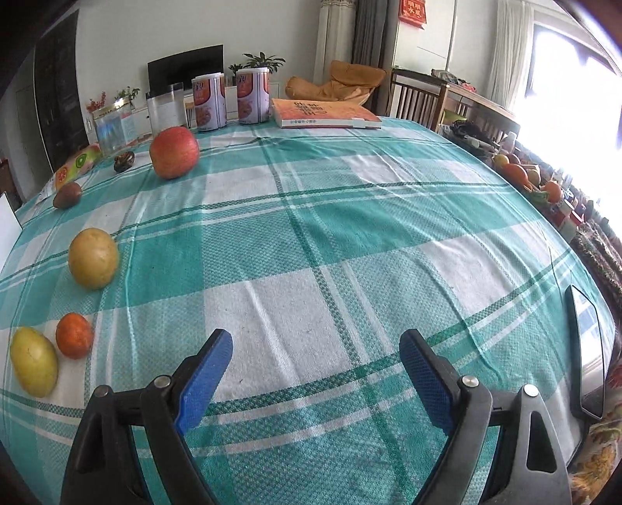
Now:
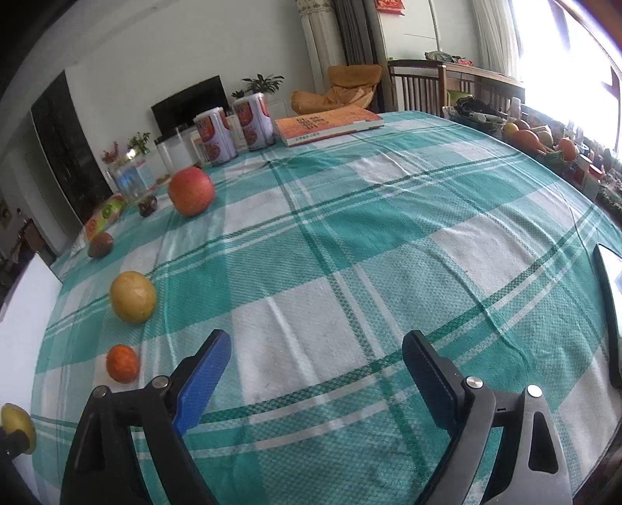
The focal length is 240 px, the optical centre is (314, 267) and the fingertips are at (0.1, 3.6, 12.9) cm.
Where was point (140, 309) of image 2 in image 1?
[100, 273]
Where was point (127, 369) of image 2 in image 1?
[79, 343]
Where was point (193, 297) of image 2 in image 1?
[161, 268]
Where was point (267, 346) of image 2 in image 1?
[242, 336]
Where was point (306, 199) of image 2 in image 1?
[296, 183]
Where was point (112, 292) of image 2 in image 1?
[72, 249]
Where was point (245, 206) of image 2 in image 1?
[229, 178]
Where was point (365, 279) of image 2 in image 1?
[353, 279]
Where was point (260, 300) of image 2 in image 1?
[237, 283]
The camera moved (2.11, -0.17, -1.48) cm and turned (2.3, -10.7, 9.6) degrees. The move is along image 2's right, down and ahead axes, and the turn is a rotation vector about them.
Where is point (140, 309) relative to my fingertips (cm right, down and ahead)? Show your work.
Match in image 1: (100, 273)
Lens distortion: too large to triangulate
Estimated depth ≈ 16.7 cm
Right of the camera ≈ -15.3 cm
Down from the camera ≈ 3.7 cm
From the fingertips = (right, down, depth) − fingertips = (-15.3, 3.7, 16.7) − (0.1, 3.6, 12.9) = (-15.4, 0.1, 3.8) cm
Is that point where the fingertips would close? no
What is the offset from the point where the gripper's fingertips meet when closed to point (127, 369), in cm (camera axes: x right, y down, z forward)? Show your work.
Match in image 1: (79, 343)
Lens distortion: too large to triangulate
Estimated depth ≈ 12.9 cm
Right of the camera ≈ -14.3 cm
Down from the camera ≈ 7.9 cm
From the fingertips = (right, down, depth) − fingertips = (-14.3, 7.9, 12.9) − (0.1, 3.6, 12.9) = (-14.4, 4.3, 0.0) cm
Is that point where the fingertips would close? no
